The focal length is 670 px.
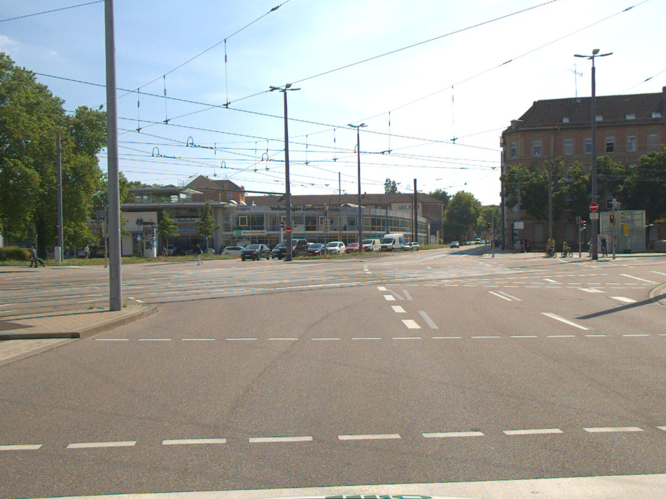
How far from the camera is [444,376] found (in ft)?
26.1

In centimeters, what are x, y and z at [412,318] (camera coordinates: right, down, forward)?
(170, 141, 1427)

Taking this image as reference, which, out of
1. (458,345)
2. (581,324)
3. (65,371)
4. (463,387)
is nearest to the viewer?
(463,387)

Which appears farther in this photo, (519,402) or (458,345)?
(458,345)

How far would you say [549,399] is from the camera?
6.83m

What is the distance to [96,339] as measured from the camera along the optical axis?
11.0 meters

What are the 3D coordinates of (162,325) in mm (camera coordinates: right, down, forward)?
(-3251, 1390, 12905)

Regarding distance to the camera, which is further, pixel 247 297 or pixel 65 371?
pixel 247 297

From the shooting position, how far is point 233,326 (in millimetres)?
12914

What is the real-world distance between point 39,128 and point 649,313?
6365cm

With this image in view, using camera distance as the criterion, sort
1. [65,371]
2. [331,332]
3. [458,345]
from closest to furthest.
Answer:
1. [65,371]
2. [458,345]
3. [331,332]

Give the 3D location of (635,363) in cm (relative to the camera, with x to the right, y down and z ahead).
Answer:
(404, 145, 893)

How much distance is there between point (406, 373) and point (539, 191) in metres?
74.8

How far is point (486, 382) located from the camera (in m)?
7.59

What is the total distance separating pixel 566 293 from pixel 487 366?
42.5 feet

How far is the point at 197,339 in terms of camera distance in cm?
1112

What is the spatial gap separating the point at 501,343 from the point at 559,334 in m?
1.61

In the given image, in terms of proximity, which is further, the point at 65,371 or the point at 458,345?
the point at 458,345

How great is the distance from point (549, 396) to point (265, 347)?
4.59m

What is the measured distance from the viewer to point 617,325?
517 inches

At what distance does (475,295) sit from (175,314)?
29.6 feet

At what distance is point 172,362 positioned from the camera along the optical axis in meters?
8.85

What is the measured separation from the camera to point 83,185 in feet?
236
